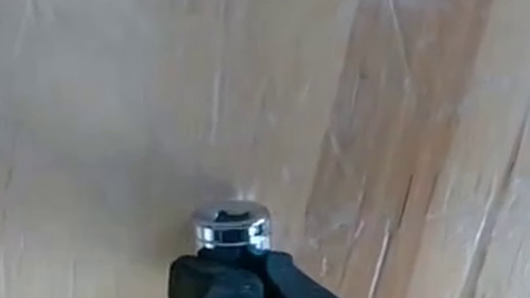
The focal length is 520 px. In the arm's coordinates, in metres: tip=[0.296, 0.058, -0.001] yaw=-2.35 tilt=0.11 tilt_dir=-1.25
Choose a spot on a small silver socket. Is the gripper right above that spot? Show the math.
Small silver socket: pixel (229, 226)
Going straight down, the gripper lands at: (257, 258)
Offset right in the image: about -0.008 m
Offset up in the image: about 0.012 m
Image right, in the arm's axes = (cos(yaw), sin(yaw)) = (cos(-2.35), sin(-2.35)) = (-0.703, -0.711)
Image up, in the arm's axes = (-sin(yaw), cos(yaw)) = (0.711, -0.703)
Move = offset right * image right + offset up * image up = -0.008 * (-0.703, -0.711) + 0.012 * (0.711, -0.703) = (0.014, -0.003) m
Goal = tip + move = (0.296, 0.058) + (0.014, -0.003) = (0.310, 0.055) m
Distance to move = sqrt(0.014^2 + (-0.003)^2) = 0.014 m
Lined up (within 0.02 m)? 0.014 < 0.02, so yes
